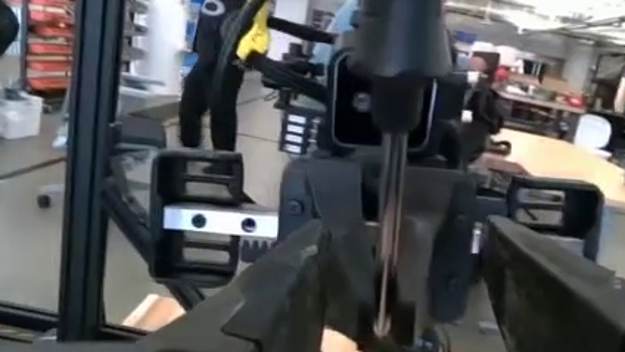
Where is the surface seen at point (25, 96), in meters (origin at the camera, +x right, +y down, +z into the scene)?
(-2.101, -0.591, 3.696)

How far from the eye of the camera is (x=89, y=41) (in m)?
0.483

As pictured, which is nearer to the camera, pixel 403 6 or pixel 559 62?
pixel 403 6

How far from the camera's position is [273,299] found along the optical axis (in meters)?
0.071

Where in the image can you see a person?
(214,47)

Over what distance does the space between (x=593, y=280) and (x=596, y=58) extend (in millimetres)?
5649

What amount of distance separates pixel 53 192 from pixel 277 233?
3.121 m

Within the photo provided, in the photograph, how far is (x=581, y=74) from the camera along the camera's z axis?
4814 mm

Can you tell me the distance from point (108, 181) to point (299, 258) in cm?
48.0

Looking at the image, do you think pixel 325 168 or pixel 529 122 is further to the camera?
pixel 529 122

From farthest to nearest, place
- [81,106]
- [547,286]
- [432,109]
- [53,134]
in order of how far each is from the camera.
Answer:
1. [53,134]
2. [81,106]
3. [432,109]
4. [547,286]

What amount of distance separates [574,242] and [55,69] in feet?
15.961

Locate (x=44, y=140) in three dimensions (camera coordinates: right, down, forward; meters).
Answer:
(-2.038, -0.276, 3.845)

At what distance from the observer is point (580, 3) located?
469.7 cm

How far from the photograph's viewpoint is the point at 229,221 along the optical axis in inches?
7.77

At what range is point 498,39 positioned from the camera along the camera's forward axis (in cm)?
494.2

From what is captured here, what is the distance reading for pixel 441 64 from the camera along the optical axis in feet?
0.351

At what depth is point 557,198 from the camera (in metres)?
0.189
